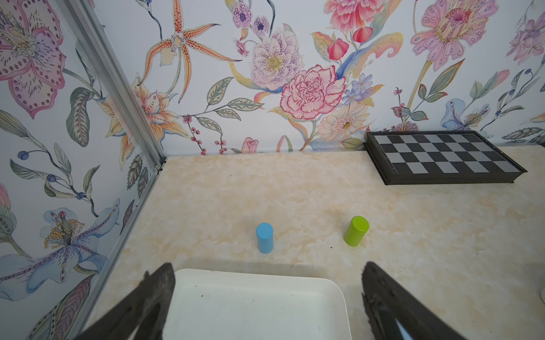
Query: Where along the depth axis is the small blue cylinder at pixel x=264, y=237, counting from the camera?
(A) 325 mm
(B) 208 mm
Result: (A) 325 mm
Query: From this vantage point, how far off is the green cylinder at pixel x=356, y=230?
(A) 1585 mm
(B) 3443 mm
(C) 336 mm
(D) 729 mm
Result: (C) 336 mm
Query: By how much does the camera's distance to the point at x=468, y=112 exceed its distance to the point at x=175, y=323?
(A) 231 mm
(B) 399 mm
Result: (A) 231 mm
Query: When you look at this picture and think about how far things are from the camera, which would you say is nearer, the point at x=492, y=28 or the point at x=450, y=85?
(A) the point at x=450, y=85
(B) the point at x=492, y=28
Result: (B) the point at x=492, y=28
